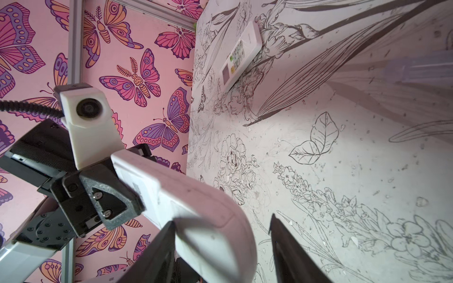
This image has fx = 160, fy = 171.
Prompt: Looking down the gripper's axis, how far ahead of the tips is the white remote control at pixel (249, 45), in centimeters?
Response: about 24.9 centimeters

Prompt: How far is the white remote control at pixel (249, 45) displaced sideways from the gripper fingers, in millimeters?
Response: right: 50 millimeters

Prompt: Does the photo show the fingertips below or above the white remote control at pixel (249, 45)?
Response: below

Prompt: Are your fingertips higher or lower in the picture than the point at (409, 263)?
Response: higher

